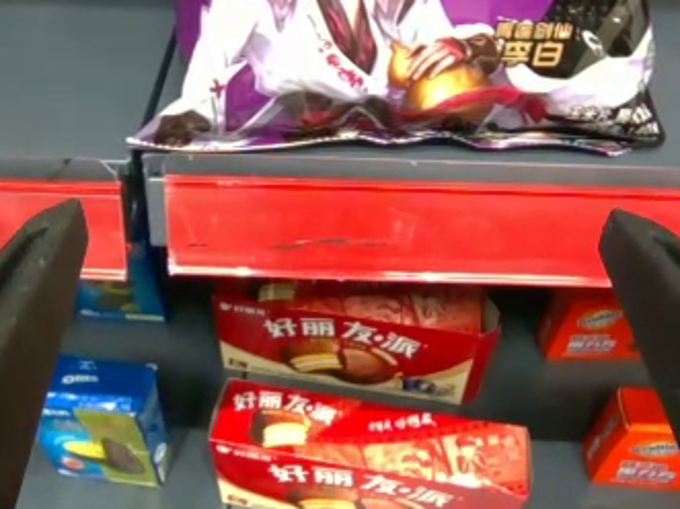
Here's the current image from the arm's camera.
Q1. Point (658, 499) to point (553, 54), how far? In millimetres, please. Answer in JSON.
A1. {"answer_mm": 480}

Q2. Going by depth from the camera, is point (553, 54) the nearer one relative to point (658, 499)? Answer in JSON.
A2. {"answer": true}

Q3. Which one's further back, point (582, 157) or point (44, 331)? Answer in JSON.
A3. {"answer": "point (582, 157)"}

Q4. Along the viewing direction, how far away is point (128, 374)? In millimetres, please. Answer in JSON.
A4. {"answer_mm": 478}

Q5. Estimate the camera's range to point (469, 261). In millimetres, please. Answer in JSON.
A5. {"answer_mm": 255}

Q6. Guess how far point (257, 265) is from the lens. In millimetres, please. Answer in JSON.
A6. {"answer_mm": 251}

